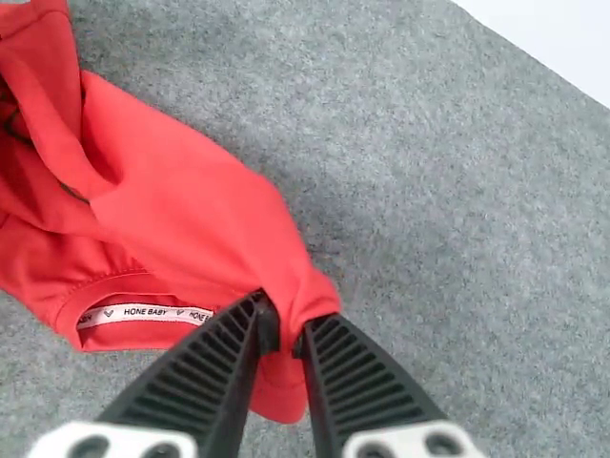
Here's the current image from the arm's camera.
quick check: point 365,64 or point 165,80 closer to cam? Tell me briefly. Pretty sure it's point 165,80.
quick check: point 45,194 or point 503,324 closer to cam? Tell me briefly. Pretty sure it's point 45,194.
quick check: point 437,52 or point 404,323 closer to cam? Tell me briefly. Pretty sure it's point 404,323.
